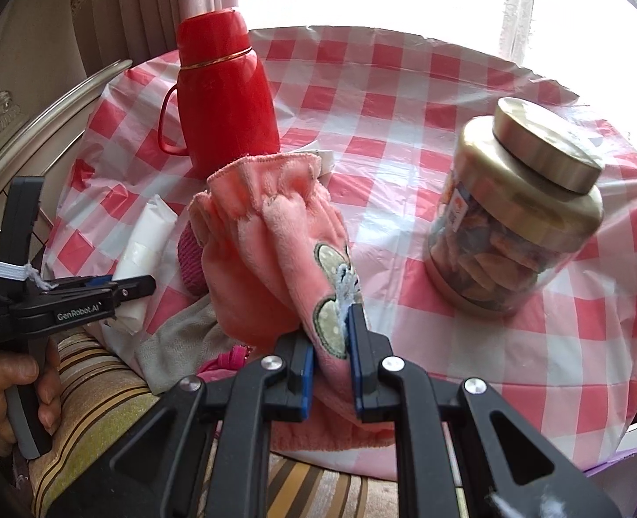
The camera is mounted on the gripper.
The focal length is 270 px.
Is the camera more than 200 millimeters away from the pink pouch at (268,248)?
nope
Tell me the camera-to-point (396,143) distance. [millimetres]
389 millimeters
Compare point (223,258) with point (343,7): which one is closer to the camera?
point (223,258)
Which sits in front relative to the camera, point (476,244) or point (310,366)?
point (310,366)
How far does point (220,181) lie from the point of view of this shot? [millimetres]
123 millimeters
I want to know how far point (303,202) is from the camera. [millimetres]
125 millimeters
